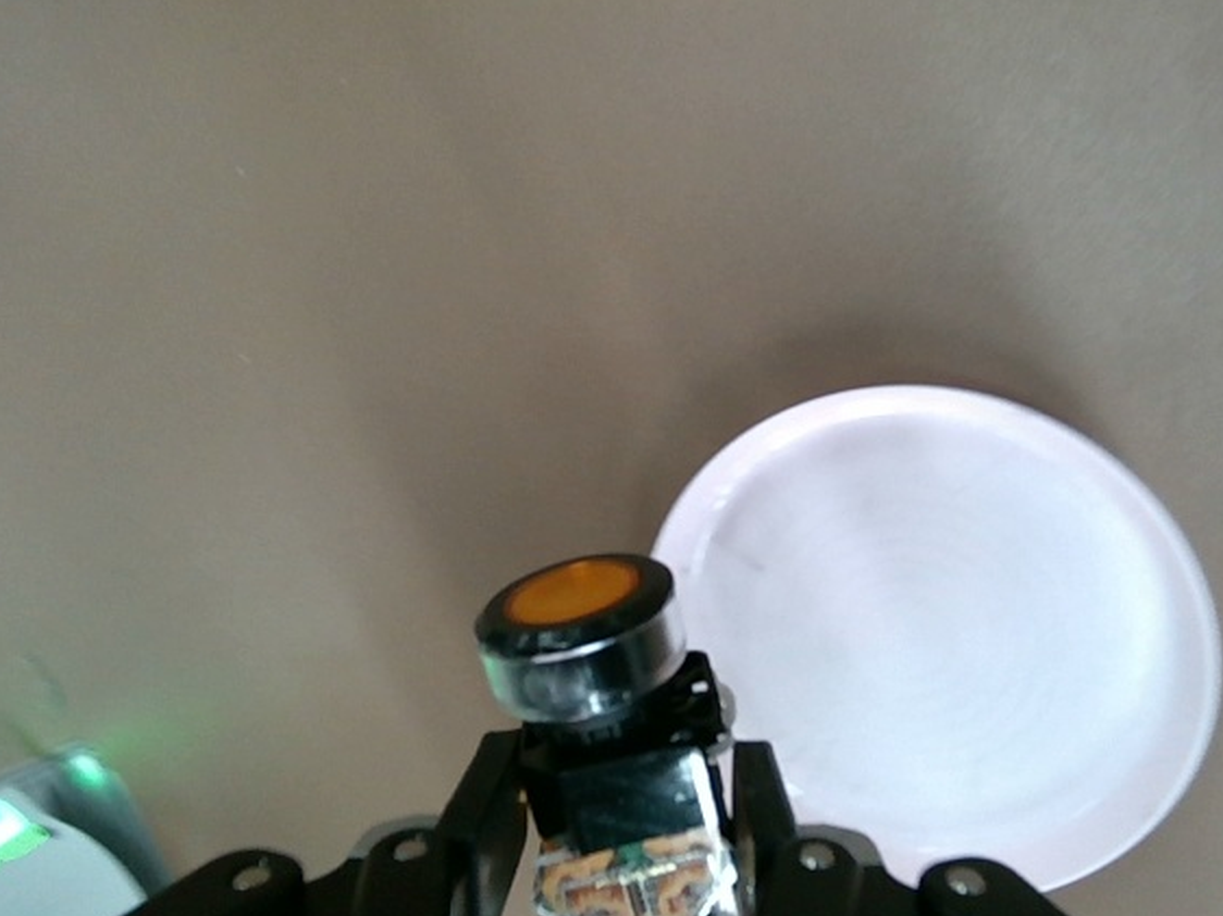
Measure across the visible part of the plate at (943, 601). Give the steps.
Actual size ~ 17.9 cm
Edges: (842, 394), (1078, 877)
Size in the image = sqrt((1078 - 842)**2 + (877 - 394)**2) = 538 px
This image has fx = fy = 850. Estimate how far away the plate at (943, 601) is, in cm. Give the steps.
Depth = focal length * actual size / size in the image = 850 * 17.9 / 538 = 28.3 cm
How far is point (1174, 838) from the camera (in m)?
0.282
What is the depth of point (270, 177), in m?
0.344
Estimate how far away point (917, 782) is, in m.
0.304
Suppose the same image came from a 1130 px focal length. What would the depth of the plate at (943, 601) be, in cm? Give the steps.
Depth = focal length * actual size / size in the image = 1130 * 17.9 / 538 = 37.6 cm
